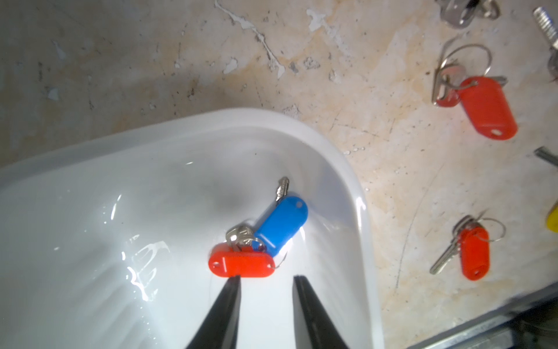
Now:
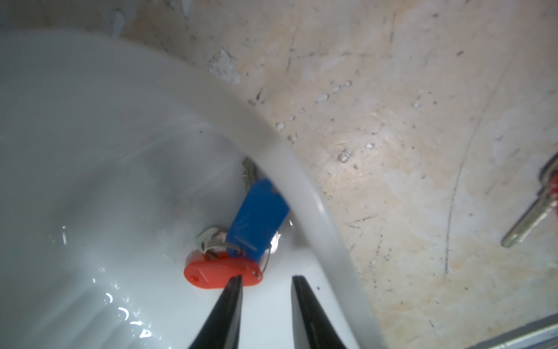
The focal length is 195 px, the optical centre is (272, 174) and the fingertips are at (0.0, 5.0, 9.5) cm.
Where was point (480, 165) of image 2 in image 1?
[424, 217]
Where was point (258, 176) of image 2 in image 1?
[288, 192]
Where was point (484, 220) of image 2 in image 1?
[422, 253]
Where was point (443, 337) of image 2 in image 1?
[388, 340]
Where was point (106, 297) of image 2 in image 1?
[128, 274]
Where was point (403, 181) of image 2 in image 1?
[382, 217]
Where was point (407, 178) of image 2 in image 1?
[384, 216]
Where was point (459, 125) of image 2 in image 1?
[416, 190]
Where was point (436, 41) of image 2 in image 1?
[412, 140]
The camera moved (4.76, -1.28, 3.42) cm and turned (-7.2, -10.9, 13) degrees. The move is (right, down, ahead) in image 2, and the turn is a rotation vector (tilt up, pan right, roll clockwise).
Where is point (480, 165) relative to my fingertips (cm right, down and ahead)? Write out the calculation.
Match in image 1: (424, 217)
Lens distortion: small
Corrected for the turn = (424, 217) rotated by (7.2, 10.9, -13) degrees = (497, 152)
Disparity in x = 497 − 480 = 17 px
Pixels from centre = 497 − 272 = 225 px
Depth = (focal length × move right − pixels from centre × move ahead) / disparity = (195 × 4.76 − 225 × 3.42) / 17 = (928.2 − 769.5) / 17 = 158.7 / 17 = 9.3 cm
Right of the camera = (x − centre x) × depth / focal length = (480 − 272) × 9.3 / 195 = 9.9 cm
Down from the camera = (y − centre y) × depth / focal length = (165 − 174) × 9.3 / 195 = -0.4 cm
From the fingertips = (right, down, depth) − fingertips = (9.9, -0.4, 9.3) − (0.0, 5.0, 9.5) = (9.9, -5.4, -0.2) cm
Is that point where the fingertips would close? no
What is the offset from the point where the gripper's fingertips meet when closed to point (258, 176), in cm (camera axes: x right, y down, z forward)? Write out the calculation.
Match in image 1: (288, 192)
Lens distortion: small
Corrected for the turn = (288, 192) rotated by (7.2, 10.9, -13) degrees = (327, 159)
Disparity in x = 327 − 258 = 69 px
Pixels from centre = 327 − 272 = 55 px
Depth = (focal length × move right − pixels from centre × move ahead) / disparity = (195 × 4.76 − 55 × 3.42) / 69 = (928.2 − 188.1) / 69 = 740.1 / 69 = 10.7 cm
Right of the camera = (x − centre x) × depth / focal length = (258 − 272) × 10.7 / 195 = -0.8 cm
Down from the camera = (y − centre y) × depth / focal length = (176 − 174) × 10.7 / 195 = 0.1 cm
From the fingertips = (right, down, depth) − fingertips = (-0.8, 0.1, 10.7) − (0.0, 5.0, 9.5) = (-0.8, -4.9, 1.2) cm
Is that point where the fingertips would close? no
